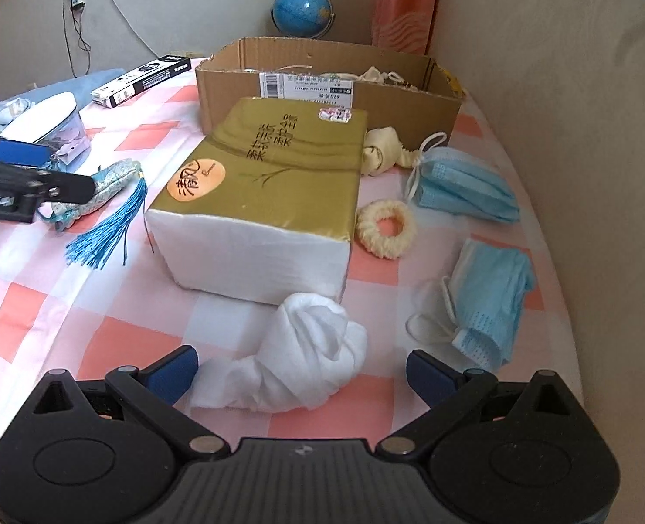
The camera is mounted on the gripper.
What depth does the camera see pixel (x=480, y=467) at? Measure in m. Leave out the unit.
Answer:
0.045
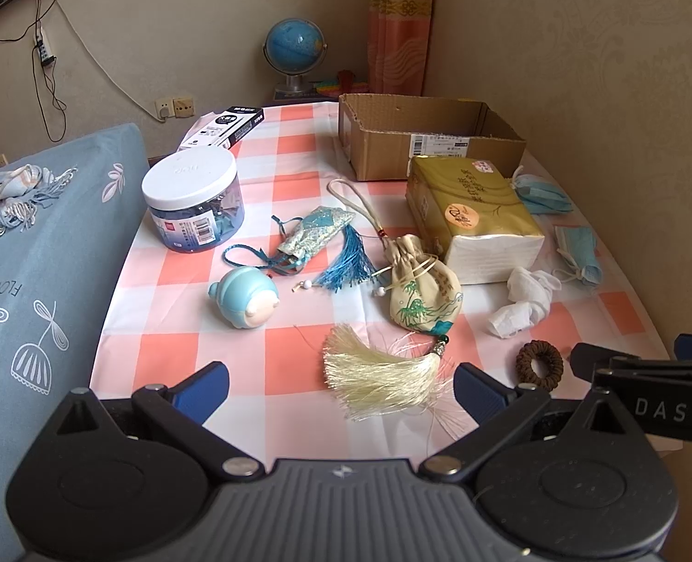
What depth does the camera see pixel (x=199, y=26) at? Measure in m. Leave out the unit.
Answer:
0.974
